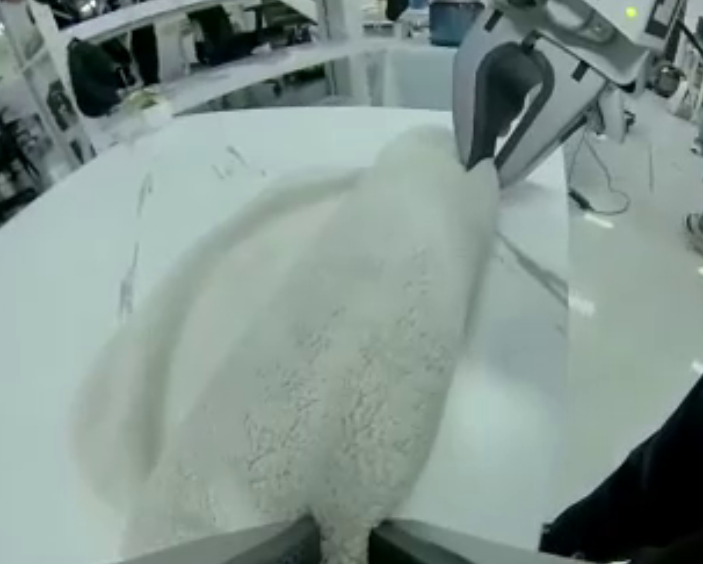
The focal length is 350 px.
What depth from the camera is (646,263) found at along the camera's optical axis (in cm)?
138.5

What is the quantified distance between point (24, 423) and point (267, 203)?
24.4 cm

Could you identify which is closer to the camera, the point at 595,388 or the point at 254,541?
the point at 254,541

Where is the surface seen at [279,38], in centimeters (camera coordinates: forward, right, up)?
(248.2, -52.5, 189.2)

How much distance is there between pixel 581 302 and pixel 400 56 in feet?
4.281

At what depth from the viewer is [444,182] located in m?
0.230

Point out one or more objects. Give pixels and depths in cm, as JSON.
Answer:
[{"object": "towel", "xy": [293, 386], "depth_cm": 13.4}]

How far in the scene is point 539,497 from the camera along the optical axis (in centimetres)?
11.3

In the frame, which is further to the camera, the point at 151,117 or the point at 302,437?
the point at 151,117

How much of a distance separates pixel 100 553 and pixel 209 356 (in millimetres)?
113

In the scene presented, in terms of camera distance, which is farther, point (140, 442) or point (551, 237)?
point (551, 237)

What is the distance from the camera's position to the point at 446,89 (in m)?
1.510

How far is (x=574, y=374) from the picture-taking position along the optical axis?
1.016 m

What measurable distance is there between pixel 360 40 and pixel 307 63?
0.702 meters

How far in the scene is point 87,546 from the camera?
0.340 feet

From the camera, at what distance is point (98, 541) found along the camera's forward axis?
0.347 ft

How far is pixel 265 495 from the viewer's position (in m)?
0.105

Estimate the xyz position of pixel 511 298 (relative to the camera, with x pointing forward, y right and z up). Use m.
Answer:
(0.194, 0.092, -0.007)
